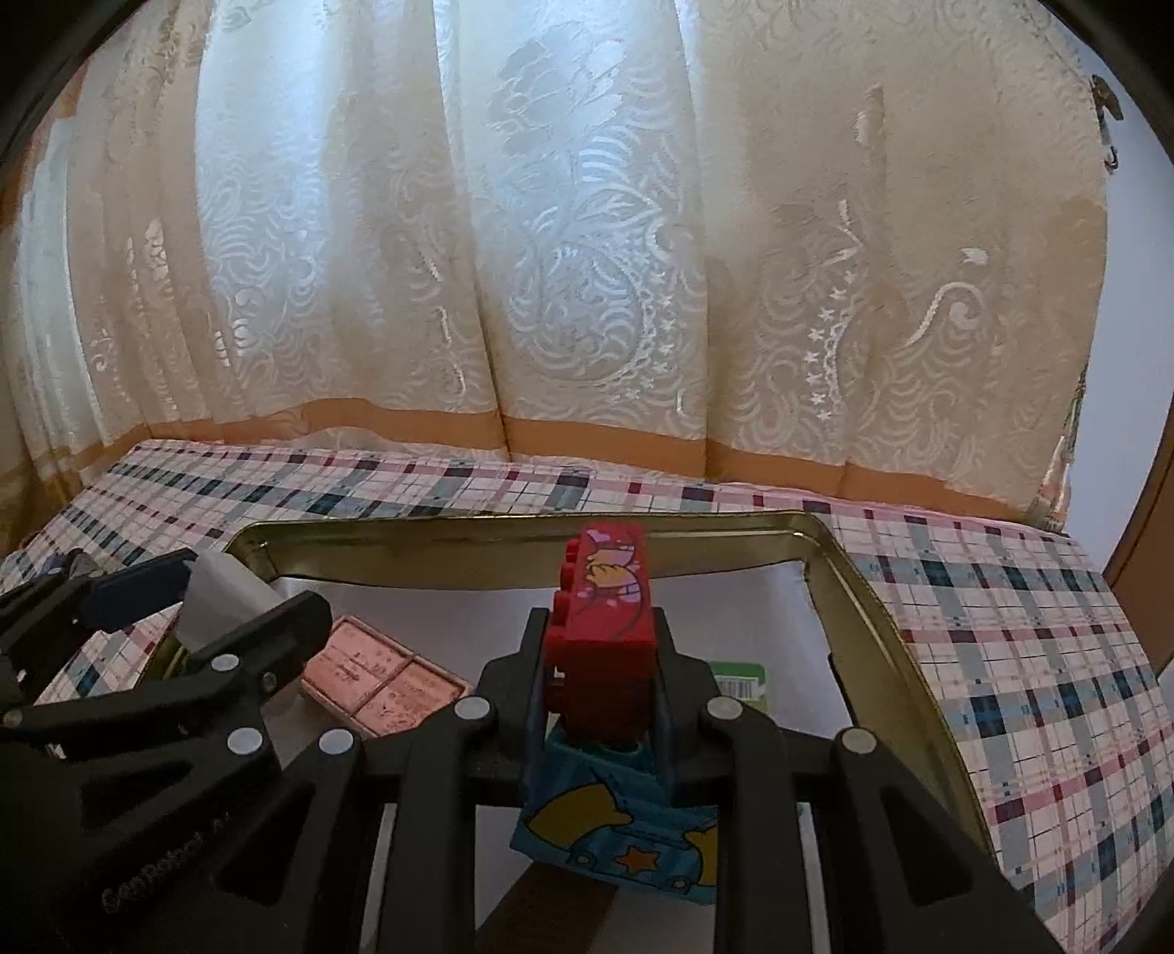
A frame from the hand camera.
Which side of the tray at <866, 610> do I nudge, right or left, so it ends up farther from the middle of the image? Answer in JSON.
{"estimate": "left"}
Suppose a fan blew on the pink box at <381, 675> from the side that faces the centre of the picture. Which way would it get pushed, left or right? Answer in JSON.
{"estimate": "left"}
